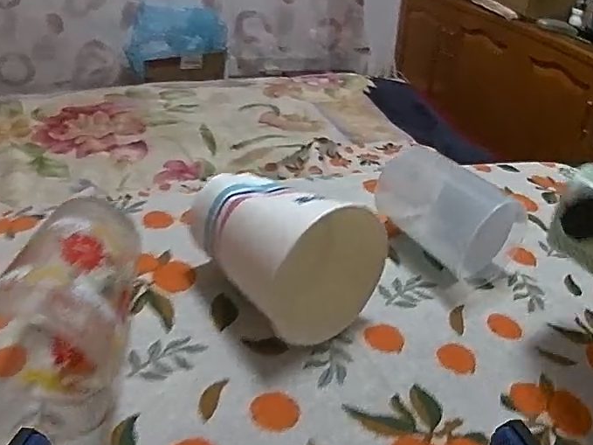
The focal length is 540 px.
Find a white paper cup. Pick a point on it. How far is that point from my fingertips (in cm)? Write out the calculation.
Where the fingertips would meet: pixel (271, 418), depth ≈ 13.1 cm
White paper cup: pixel (305, 257), depth ≈ 22.6 cm
Ahead = object depth - fingertip depth = 22.6 - 13.1 = 9.5 cm
Right of the fingertips ≈ 1.4 cm
Down from the fingertips ≈ -4.4 cm
Straight-line distance = sqrt(ahead^2 + right^2 + down^2) = sqrt(9.5^2 + 1.4^2 + (-4.4)^2) = 10.6 cm
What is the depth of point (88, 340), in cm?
18.5
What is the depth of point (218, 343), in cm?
25.6
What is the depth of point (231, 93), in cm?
134.6
